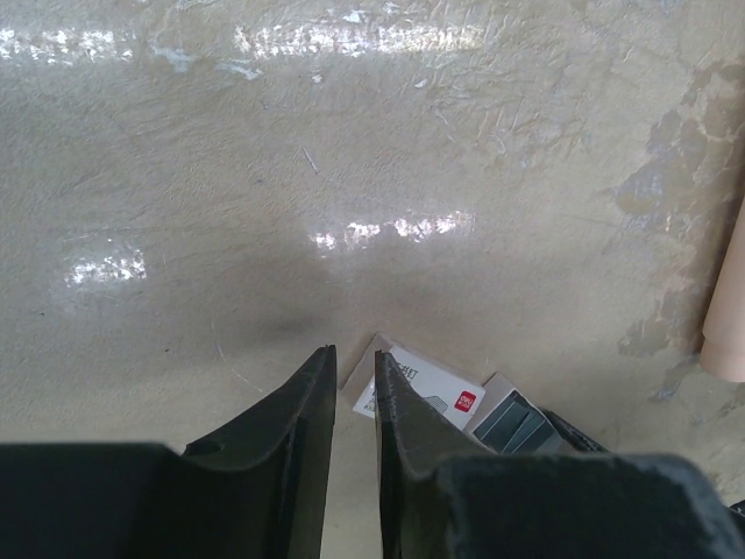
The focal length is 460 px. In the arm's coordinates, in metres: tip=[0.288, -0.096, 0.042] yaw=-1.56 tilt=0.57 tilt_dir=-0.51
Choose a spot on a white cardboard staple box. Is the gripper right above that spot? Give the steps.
White cardboard staple box: at (456, 396)
Spot straight below the gripper: (333, 318)
Error right in the picture ≈ 0.049 m
Error up in the picture ≈ -0.037 m
Picture right, in the arm's axes = (cos(yaw), sin(yaw)) = (cos(-1.56), sin(-1.56)) = (0.011, -1.000)
Picture up, in the arm's axes = (-sin(yaw), cos(yaw)) = (1.000, 0.011)
Move = error right × picture right + error up × picture up = 0.049 × (0.011, -1.000) + (-0.037) × (1.000, 0.011) = (-0.036, -0.049) m
New position = tip + move = (0.288, -0.096) + (-0.036, -0.049) = (0.252, -0.145) m
Distance to move = √((-0.036)² + (-0.049)²) = 0.061 m
Lined up (within 0.02 m)? 0.061 ≥ 0.02, so no
